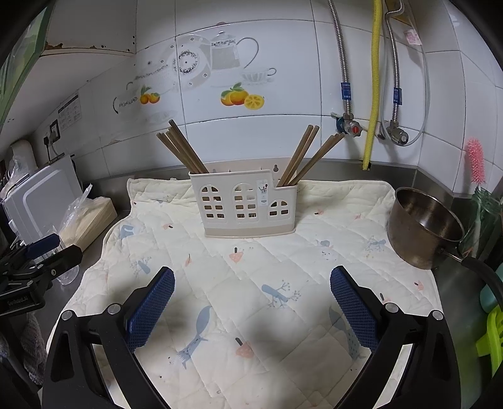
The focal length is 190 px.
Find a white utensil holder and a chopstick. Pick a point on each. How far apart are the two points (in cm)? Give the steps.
White utensil holder: at (236, 203), depth: about 35.3 cm
Chopstick: at (334, 139), depth: about 25.4 cm
Gap in the image plane: about 17.6 cm
Depth gap = 35.3 - 25.4 = 9.9 cm
Straight-line distance = sqrt(gap in the image plane^2 + depth gap^2) = sqrt(17.6^2 + 9.9^2) = 20.2 cm
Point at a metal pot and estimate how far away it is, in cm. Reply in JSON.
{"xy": [414, 209], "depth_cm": 33.8}
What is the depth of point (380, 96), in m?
0.312
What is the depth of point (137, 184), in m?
0.475
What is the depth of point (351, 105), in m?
0.361
